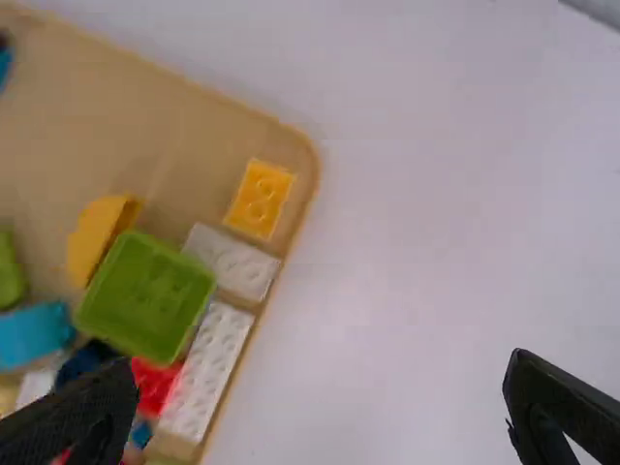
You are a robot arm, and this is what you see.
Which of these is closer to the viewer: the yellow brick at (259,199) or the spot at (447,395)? The yellow brick at (259,199) is closer to the camera.
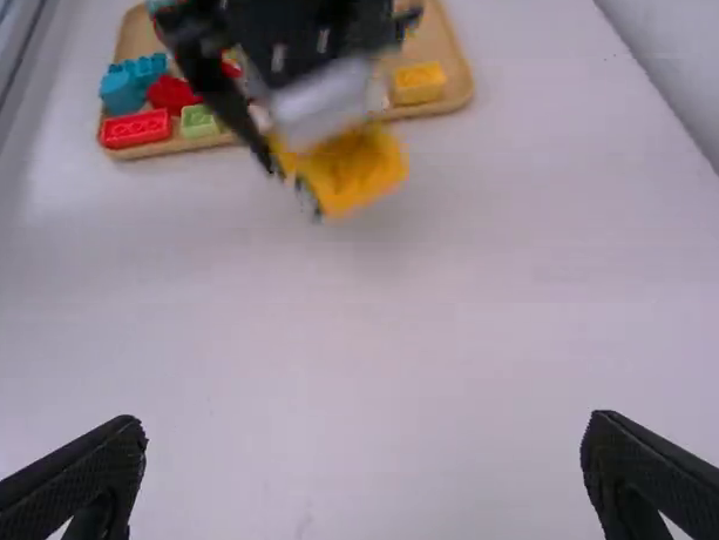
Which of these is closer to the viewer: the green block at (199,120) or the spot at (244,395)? The spot at (244,395) is closer to the camera.
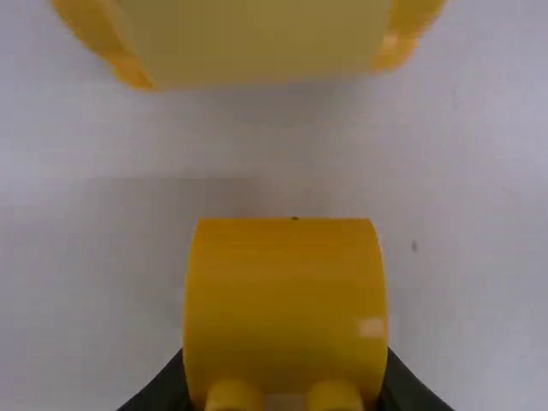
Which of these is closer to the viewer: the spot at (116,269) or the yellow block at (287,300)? The yellow block at (287,300) is closer to the camera.
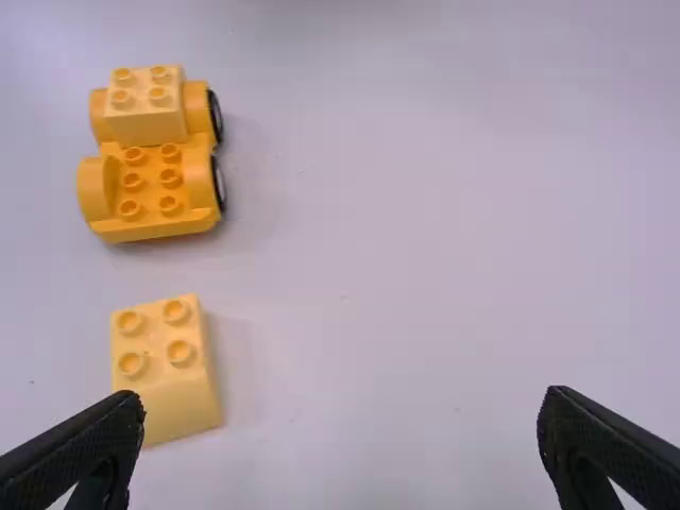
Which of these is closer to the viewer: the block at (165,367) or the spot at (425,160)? The block at (165,367) is closer to the camera.
